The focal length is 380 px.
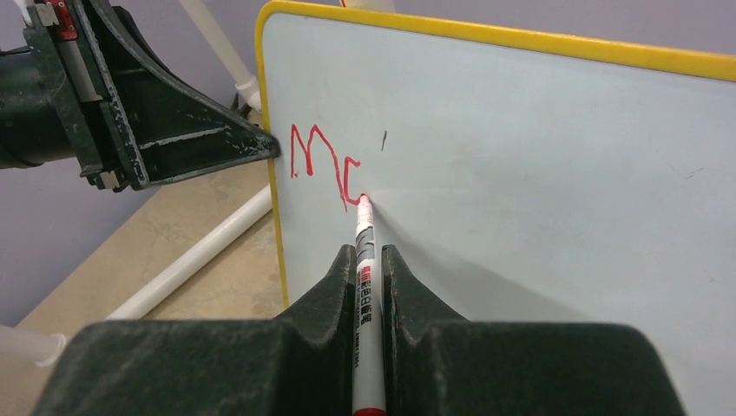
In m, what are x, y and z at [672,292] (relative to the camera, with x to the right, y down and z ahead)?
(0.100, 0.027, 0.125)

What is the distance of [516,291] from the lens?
0.543 ft

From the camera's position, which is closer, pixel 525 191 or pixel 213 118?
pixel 525 191

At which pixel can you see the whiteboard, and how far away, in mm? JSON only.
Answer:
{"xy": [538, 156], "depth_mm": 139}

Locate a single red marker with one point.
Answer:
(364, 299)

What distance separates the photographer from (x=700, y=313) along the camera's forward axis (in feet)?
0.400

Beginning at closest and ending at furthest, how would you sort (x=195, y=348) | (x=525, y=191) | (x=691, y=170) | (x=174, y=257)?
(x=195, y=348), (x=691, y=170), (x=525, y=191), (x=174, y=257)

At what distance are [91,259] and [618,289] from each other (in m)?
0.604

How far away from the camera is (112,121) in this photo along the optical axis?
198mm

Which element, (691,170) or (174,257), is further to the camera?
(174,257)

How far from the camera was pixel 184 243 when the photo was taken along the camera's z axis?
1.564 feet

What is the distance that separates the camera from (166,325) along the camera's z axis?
35 mm

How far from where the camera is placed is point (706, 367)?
4.97 inches

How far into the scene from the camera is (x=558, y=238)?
0.475ft

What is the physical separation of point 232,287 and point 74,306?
226 mm

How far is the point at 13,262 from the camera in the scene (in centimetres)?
47.4

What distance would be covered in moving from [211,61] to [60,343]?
416 mm

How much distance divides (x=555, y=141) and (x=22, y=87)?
0.250 meters

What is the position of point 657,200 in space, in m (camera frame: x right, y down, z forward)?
(0.090, -0.004, 0.119)
